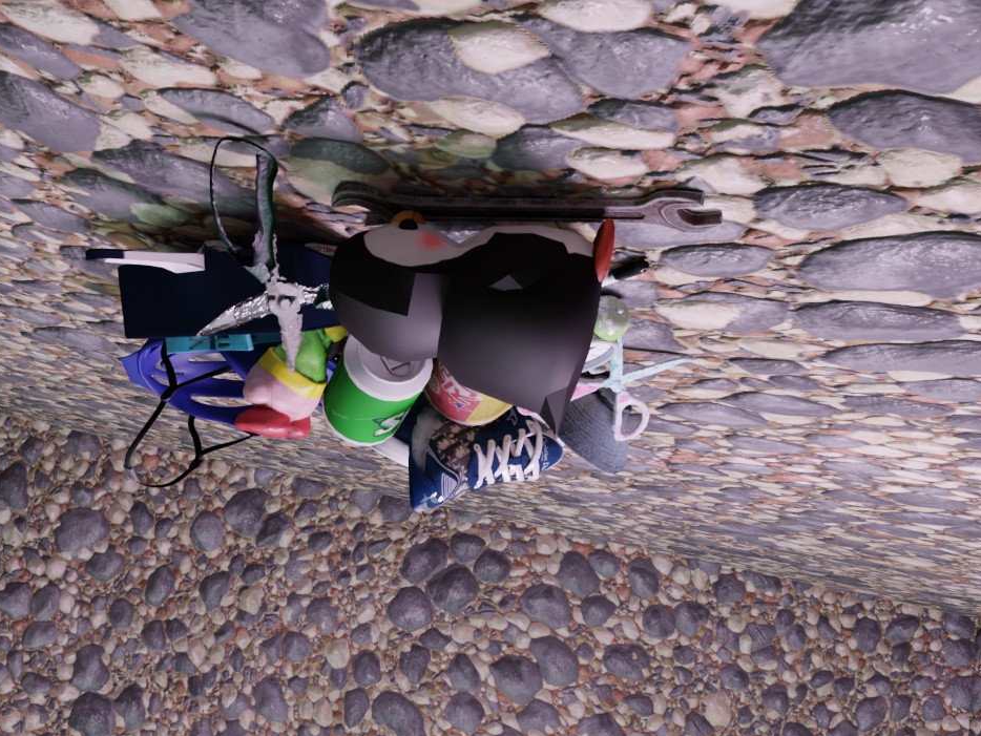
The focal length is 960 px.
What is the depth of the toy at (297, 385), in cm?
98.5
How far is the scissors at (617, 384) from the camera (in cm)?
95.9
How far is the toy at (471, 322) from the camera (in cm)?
66.4
